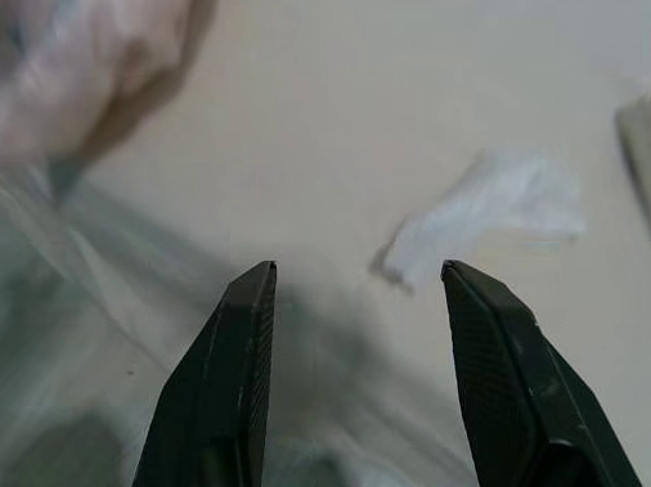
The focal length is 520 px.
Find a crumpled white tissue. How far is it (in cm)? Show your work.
Location: (494, 212)
Endpoints: (384, 245), (571, 180)
Apparent size = sqrt((571 - 384)**2 + (245 - 180)**2) = 198 px
True size ~ 9.6 cm
Distance = focal length * true size / apparent size = 520 * 9.6 / 198 = 25.2 cm
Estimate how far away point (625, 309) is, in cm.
22.4
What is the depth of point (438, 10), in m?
0.309
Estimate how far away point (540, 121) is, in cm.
26.7
